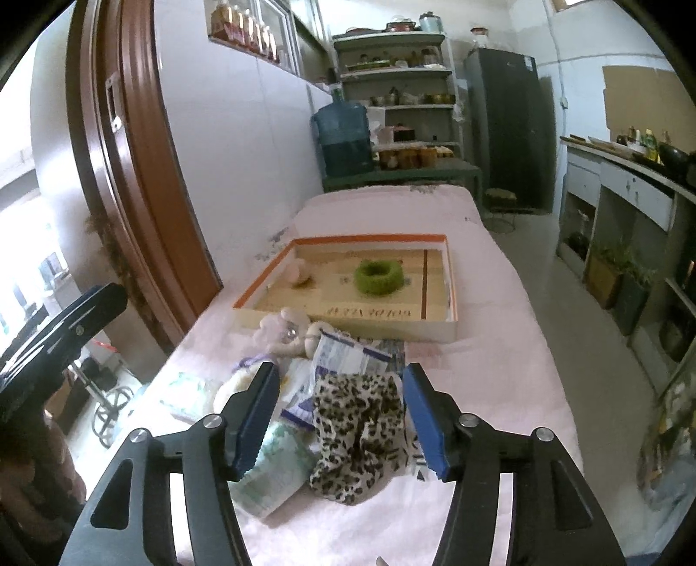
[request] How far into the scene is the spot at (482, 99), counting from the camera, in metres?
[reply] 1.514
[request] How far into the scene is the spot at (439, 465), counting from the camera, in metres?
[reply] 0.064
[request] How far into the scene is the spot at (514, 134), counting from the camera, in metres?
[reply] 1.576
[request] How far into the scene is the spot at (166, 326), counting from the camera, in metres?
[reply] 0.470
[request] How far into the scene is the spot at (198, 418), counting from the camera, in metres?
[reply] 0.227
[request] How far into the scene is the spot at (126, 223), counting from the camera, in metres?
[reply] 0.323
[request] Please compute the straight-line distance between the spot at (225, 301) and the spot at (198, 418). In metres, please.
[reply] 0.253
